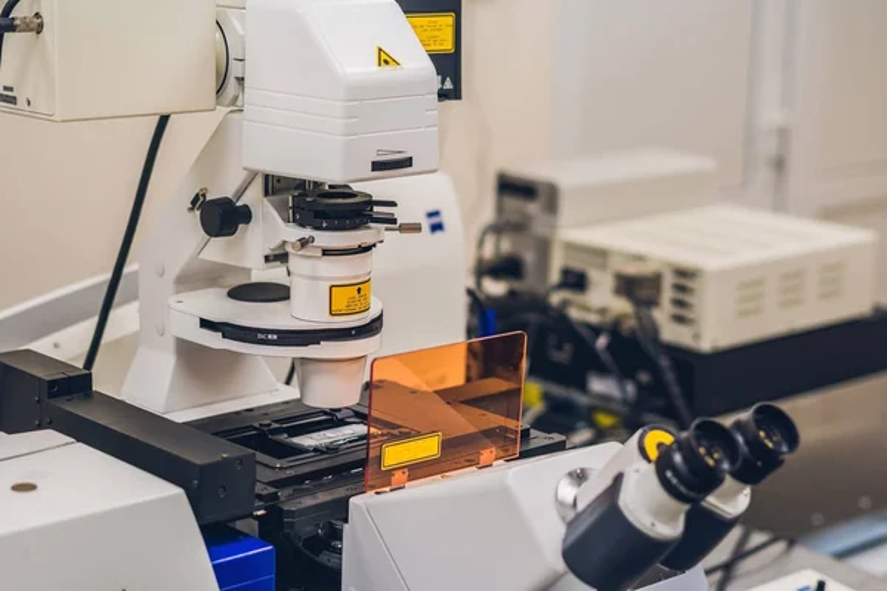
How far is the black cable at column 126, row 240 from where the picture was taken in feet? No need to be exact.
7 feet

